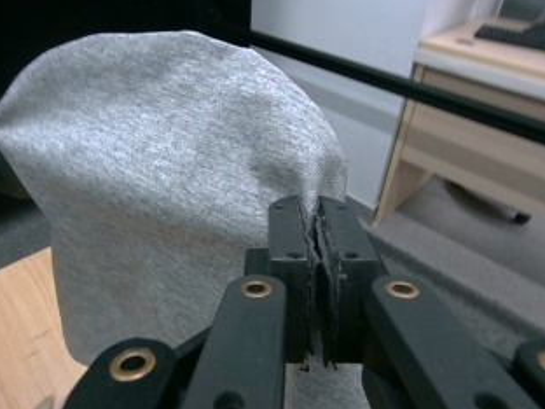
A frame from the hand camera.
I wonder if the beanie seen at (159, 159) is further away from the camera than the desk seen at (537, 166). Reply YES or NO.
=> NO
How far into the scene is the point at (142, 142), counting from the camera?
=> Around 14.9 cm.
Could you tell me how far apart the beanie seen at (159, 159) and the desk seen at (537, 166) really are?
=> 126.1 cm or so.
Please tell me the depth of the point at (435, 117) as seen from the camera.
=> Its depth is about 124.4 cm.
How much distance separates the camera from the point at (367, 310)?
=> Maybe 7.1 cm.
